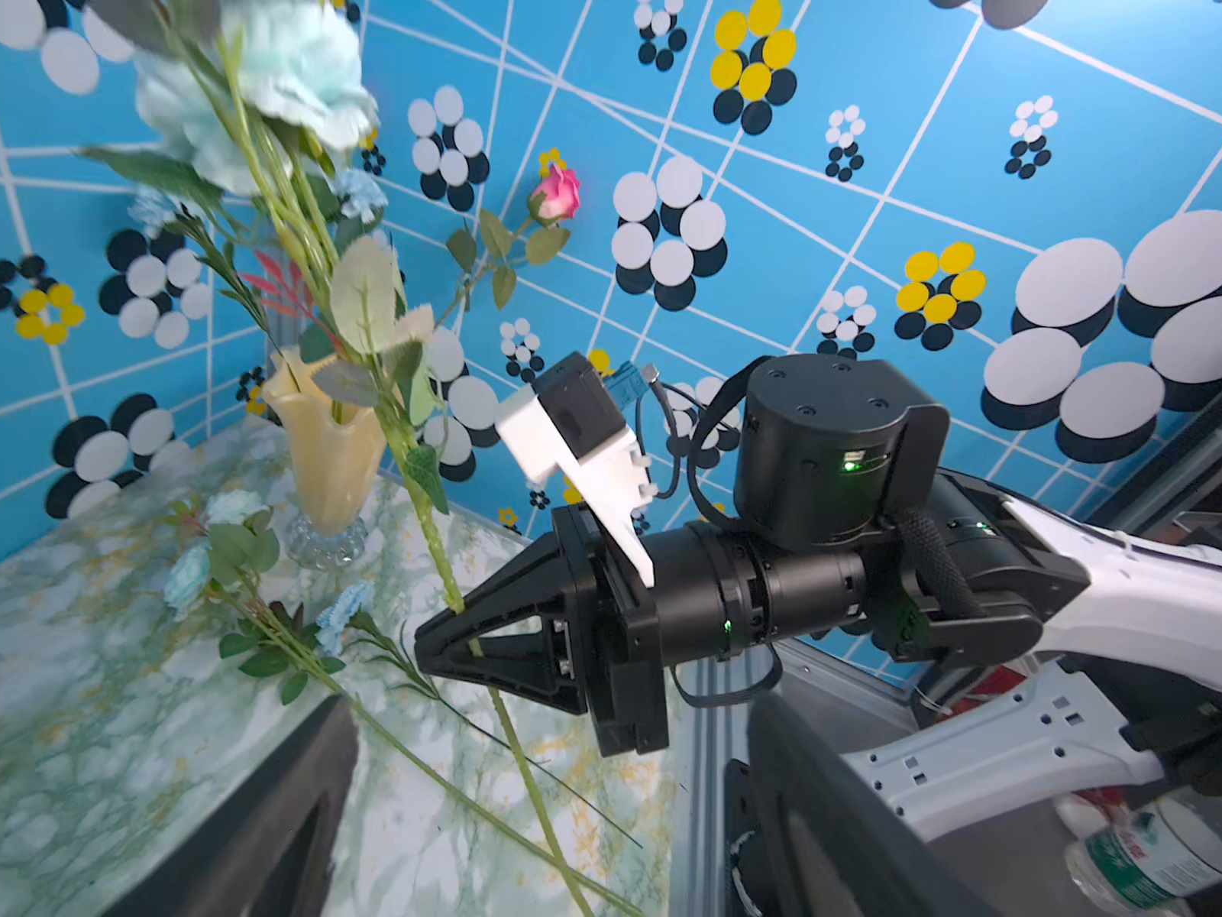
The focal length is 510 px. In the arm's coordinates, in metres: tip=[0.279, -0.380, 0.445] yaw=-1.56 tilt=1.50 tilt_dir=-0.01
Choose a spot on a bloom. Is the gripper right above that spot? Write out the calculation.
Bloom: at (276, 86)
Spot straight below the gripper: below the image
Gap right in the image ≈ -0.107 m
Gap up in the image ≈ 0.131 m
Image right, in the arm's axes = (cos(yaw), sin(yaw)) = (cos(-1.56), sin(-1.56)) = (0.011, -1.000)
Image up, in the arm's axes = (-sin(yaw), cos(yaw)) = (1.000, 0.011)
Move = gap right · image right + gap up · image up = -0.107 · (0.011, -1.000) + 0.131 · (1.000, 0.011) = (0.130, 0.108) m
New position = tip + move = (0.279, -0.380) + (0.130, 0.108) = (0.409, -0.272) m
Length of the move = √(0.130² + 0.108²) = 0.169 m
Lined up (within 0.02 m)? 0.169 ≥ 0.02, so no
